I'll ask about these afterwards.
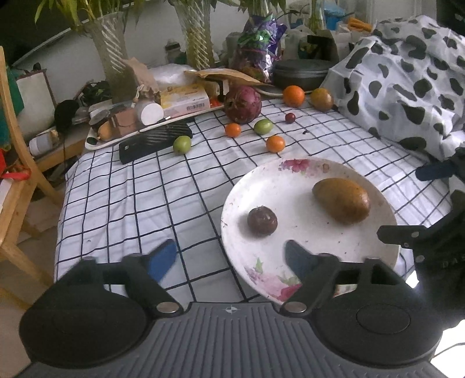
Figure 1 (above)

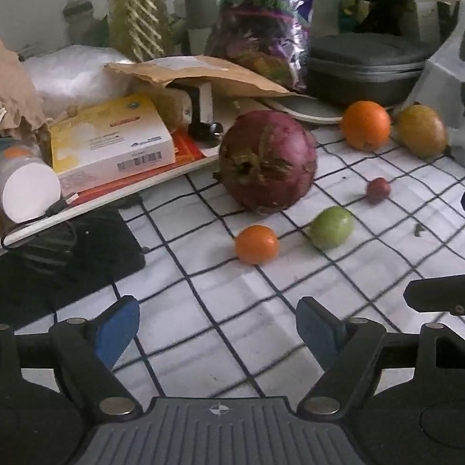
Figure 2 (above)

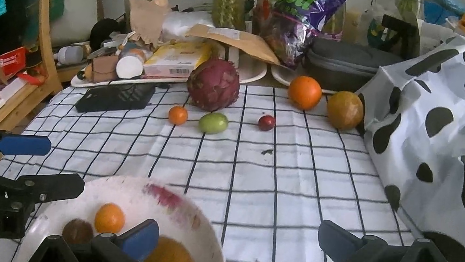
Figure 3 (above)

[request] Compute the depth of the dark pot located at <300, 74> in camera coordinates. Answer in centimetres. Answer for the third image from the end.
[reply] Close to 44.7 centimetres.
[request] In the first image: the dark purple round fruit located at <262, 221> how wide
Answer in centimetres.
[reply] Probably around 3.2 centimetres.
